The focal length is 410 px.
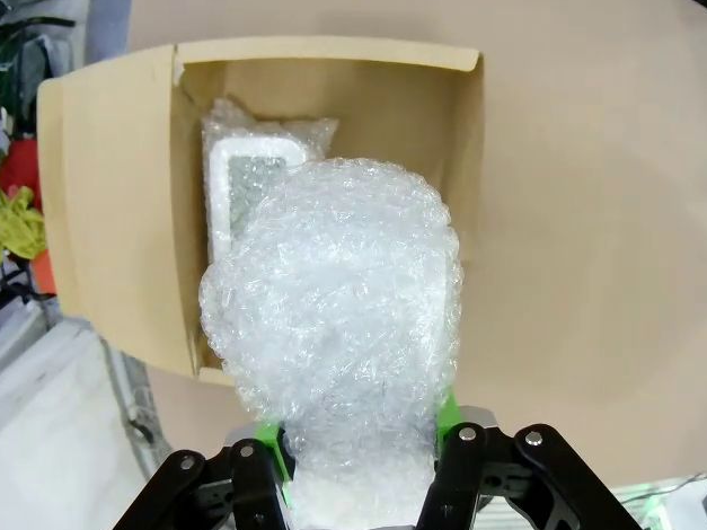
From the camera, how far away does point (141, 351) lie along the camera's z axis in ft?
0.986

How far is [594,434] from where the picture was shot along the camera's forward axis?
0.401 m

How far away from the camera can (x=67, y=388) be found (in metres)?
1.200

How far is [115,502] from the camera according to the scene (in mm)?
1431

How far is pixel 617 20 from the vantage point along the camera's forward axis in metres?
0.248

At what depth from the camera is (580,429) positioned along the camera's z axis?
0.399m

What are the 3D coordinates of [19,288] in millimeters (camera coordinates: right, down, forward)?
(-1352, 85, 1267)

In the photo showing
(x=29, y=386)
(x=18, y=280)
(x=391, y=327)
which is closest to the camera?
(x=391, y=327)

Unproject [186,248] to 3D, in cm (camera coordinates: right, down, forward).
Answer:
(-11.7, -1.2, 27.3)

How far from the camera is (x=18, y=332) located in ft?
4.160

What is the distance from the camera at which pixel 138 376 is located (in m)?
1.579

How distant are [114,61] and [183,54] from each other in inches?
2.83

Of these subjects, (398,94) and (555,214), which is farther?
(555,214)

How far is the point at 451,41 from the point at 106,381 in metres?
1.765

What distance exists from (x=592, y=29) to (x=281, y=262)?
0.322 meters

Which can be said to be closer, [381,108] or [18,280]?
[381,108]

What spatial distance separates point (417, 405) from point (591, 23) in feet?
1.075

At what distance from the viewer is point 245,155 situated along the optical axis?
0.858ft

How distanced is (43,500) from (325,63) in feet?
5.194

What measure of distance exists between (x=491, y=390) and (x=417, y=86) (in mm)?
293

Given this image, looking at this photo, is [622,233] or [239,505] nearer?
[239,505]

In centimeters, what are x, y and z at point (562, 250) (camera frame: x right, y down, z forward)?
(18.2, -1.3, 32.6)

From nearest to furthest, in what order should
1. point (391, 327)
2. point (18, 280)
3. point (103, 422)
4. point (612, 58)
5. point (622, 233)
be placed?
point (391, 327) < point (612, 58) < point (622, 233) < point (18, 280) < point (103, 422)
